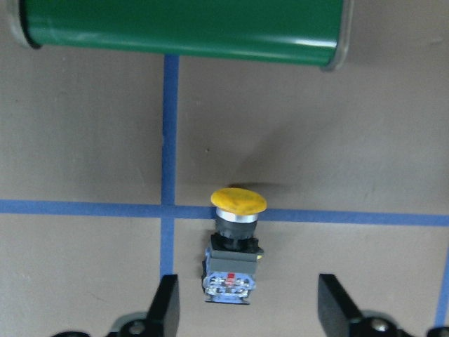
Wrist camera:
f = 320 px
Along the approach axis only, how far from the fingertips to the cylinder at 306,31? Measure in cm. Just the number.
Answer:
1.1
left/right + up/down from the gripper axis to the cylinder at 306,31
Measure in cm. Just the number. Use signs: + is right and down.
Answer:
(2.7, -12.5)
